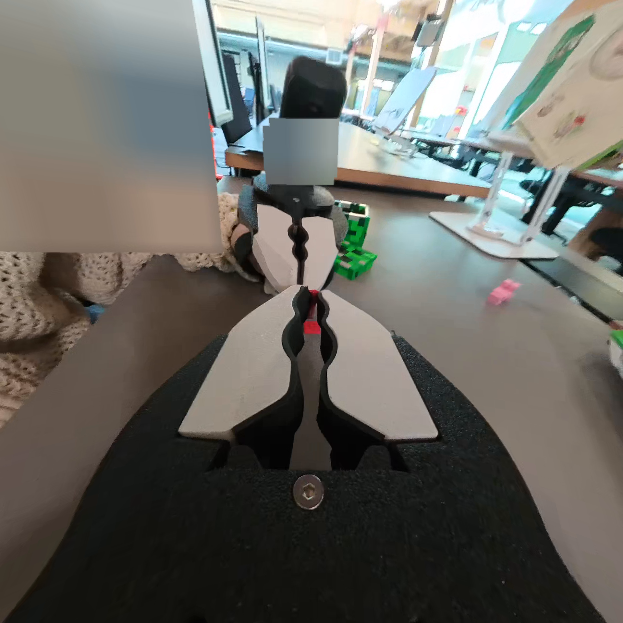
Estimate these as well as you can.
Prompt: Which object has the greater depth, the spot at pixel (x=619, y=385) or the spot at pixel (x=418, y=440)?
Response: The spot at pixel (x=619, y=385)

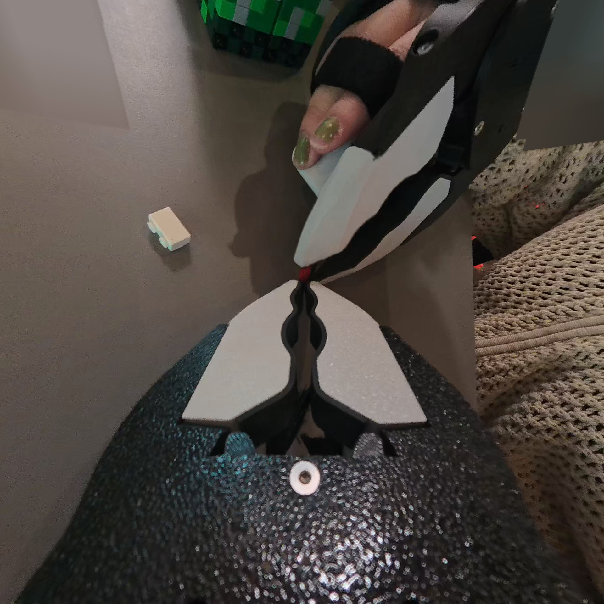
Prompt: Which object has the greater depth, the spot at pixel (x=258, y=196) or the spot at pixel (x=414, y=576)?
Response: The spot at pixel (x=258, y=196)

